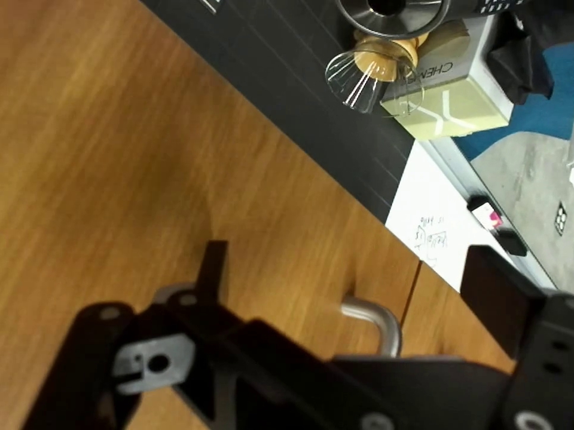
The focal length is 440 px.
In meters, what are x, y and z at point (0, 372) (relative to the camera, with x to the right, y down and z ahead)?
(-0.083, 0.046, 0.124)

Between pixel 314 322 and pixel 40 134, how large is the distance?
5.61 inches

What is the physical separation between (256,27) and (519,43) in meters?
0.370

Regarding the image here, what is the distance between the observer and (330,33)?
0.684 meters

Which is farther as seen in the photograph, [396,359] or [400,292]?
[400,292]

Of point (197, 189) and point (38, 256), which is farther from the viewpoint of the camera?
point (197, 189)

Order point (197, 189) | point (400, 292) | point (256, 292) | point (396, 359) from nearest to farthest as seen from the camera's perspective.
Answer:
point (396, 359)
point (197, 189)
point (256, 292)
point (400, 292)

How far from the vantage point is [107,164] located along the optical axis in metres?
0.144

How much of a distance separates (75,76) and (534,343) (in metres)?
0.145

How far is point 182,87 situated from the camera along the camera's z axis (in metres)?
0.162

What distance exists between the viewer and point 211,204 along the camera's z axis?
17.2 centimetres

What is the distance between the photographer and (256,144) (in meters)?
0.186

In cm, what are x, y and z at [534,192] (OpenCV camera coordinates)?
(103.9, -9.7, 189.7)

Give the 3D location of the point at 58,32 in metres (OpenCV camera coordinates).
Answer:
(-0.071, -0.057, 0.134)

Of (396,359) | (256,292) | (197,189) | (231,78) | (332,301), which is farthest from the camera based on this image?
(231,78)

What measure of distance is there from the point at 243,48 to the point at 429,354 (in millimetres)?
450

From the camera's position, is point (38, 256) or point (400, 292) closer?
point (38, 256)

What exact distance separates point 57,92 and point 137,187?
0.127ft

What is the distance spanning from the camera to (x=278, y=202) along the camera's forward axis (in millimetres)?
195

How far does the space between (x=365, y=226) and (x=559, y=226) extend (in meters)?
2.289

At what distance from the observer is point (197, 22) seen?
1.728 ft

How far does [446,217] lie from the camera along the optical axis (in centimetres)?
133.3

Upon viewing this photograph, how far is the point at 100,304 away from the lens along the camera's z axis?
105mm
